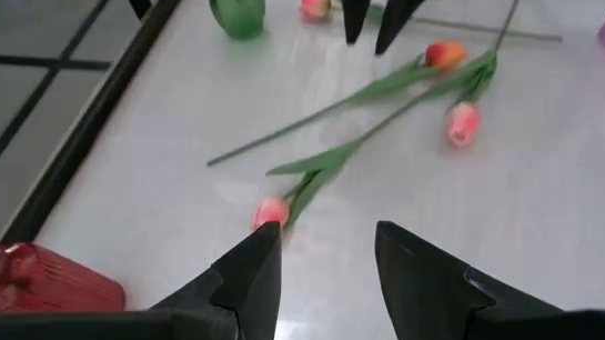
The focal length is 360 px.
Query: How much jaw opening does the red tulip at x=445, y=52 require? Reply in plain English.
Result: The red tulip at x=445, y=52 is roughly 1.7in across.
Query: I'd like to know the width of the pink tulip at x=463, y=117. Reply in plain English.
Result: From the image, the width of the pink tulip at x=463, y=117 is estimated at 1.2in.
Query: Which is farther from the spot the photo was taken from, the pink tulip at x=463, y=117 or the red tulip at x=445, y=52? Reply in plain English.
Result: Between the pink tulip at x=463, y=117 and the red tulip at x=445, y=52, the one lying at greater depth is the red tulip.
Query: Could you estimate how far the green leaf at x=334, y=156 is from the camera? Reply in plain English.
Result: Seen from the camera, the green leaf at x=334, y=156 lies at a depth of 14.8in.
